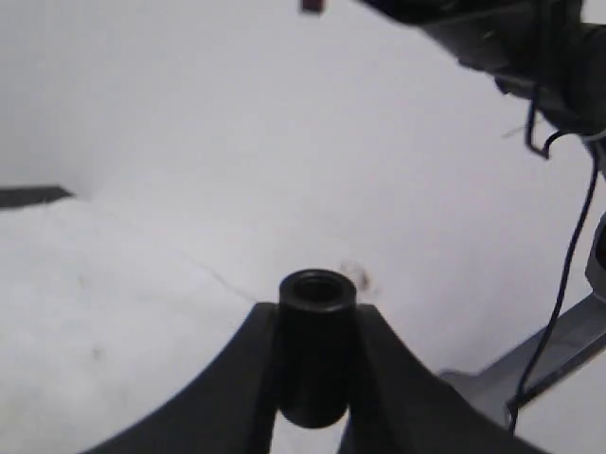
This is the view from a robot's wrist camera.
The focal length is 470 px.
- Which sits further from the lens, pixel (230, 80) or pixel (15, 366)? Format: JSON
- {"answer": "pixel (230, 80)"}
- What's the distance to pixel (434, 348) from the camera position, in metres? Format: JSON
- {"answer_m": 0.743}
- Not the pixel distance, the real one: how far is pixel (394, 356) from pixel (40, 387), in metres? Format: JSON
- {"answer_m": 0.420}
